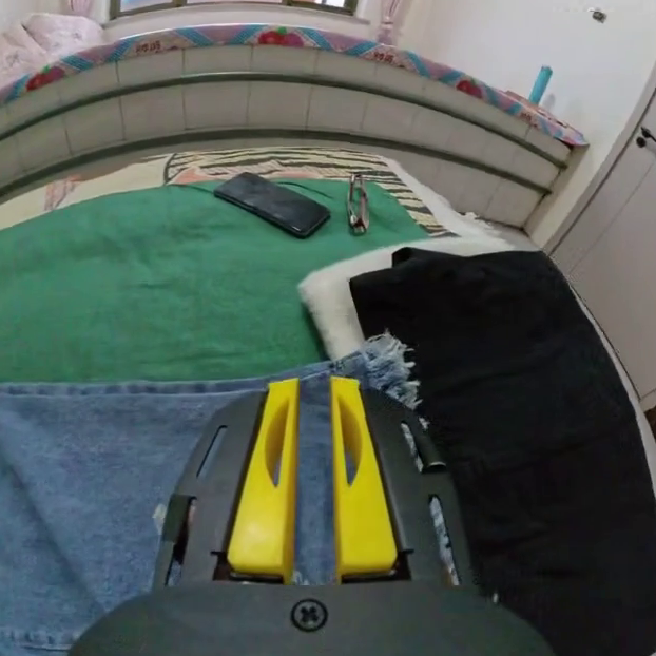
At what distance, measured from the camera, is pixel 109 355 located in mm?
299

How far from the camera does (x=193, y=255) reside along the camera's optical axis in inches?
16.95

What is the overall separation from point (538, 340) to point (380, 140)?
1.441 metres

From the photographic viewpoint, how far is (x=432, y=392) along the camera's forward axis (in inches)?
10.98

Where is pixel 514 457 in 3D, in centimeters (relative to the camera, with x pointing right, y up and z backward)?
(18.0, -11.4, -23.0)

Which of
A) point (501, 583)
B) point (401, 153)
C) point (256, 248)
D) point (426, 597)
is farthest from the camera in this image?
point (401, 153)

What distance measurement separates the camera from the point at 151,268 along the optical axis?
40.1 cm

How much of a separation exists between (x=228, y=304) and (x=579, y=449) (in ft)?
1.465

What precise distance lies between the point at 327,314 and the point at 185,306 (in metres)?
0.188

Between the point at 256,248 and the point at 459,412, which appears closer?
the point at 459,412

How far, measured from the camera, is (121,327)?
32.7cm

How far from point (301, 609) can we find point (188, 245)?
502 millimetres

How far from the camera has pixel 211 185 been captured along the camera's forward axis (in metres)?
0.573

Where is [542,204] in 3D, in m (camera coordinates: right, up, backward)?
(1.637, 1.040, -1.890)

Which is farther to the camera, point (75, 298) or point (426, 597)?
point (75, 298)

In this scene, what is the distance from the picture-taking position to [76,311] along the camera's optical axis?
331mm

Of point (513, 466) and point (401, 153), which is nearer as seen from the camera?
point (513, 466)

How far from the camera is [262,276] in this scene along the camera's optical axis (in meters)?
0.421

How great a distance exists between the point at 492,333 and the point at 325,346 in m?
0.196

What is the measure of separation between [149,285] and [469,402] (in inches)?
17.02

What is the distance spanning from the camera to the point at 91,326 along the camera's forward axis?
321 millimetres

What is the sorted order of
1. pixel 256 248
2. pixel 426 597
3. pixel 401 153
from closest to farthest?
pixel 426 597 < pixel 256 248 < pixel 401 153

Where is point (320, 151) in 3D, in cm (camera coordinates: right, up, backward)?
(-2.0, 53.1, -82.1)
